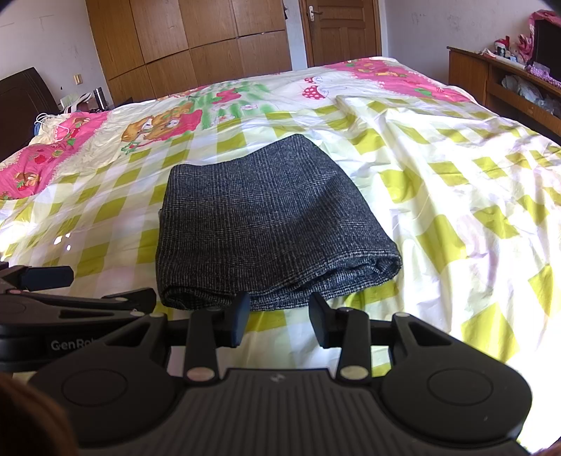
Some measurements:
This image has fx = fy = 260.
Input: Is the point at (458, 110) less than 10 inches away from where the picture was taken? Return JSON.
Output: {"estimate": false}
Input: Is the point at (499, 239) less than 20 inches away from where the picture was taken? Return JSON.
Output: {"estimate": true}
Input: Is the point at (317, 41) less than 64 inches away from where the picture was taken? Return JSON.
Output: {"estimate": false}
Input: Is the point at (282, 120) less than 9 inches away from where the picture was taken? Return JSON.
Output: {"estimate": false}
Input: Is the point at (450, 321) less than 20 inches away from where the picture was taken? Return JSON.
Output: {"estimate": true}
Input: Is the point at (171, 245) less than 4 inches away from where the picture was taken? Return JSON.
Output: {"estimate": false}
